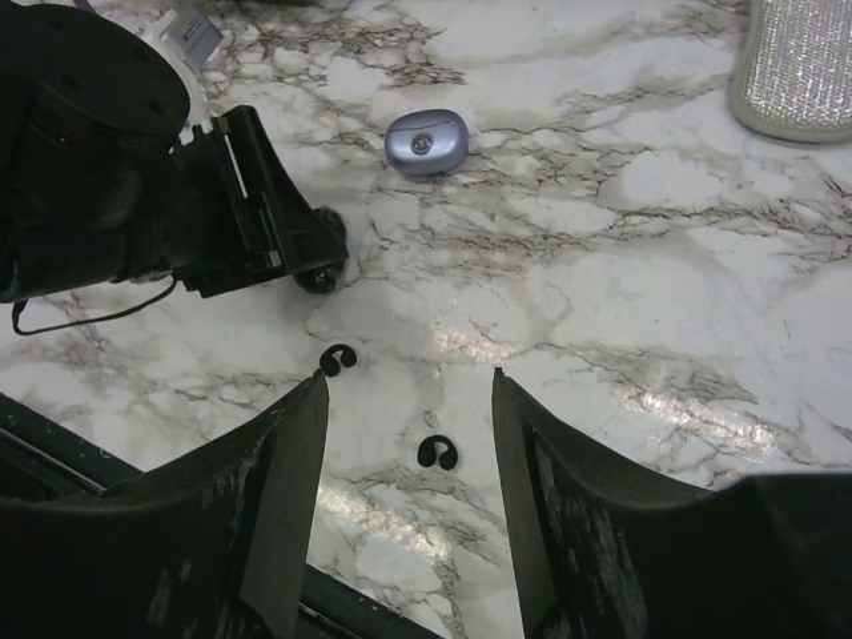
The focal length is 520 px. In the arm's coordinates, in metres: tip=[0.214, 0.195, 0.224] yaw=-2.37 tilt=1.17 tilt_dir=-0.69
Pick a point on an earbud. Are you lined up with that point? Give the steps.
Earbud: pixel (427, 453)
Where the gripper would land, going straight down: (501, 437)
Gap right in the image ≈ -0.049 m
Gap up in the image ≈ -0.010 m
Image right, in the arm's axes = (cos(yaw), sin(yaw)) = (cos(-2.37), sin(-2.37)) = (-0.717, -0.697)
Image up, in the arm's axes = (-sin(yaw), cos(yaw)) = (0.697, -0.717)
Move = gap right × image right + gap up × image up = -0.049 × (-0.717, -0.697) + (-0.010) × (0.697, -0.717) = (0.028, 0.041) m
Goal = tip + move = (0.214, 0.195) + (0.028, 0.041) = (0.242, 0.236) m
Length of the move = √(0.028² + 0.041²) = 0.050 m
Lined up (within 0.02 m)? 0.050 ≥ 0.02, so no
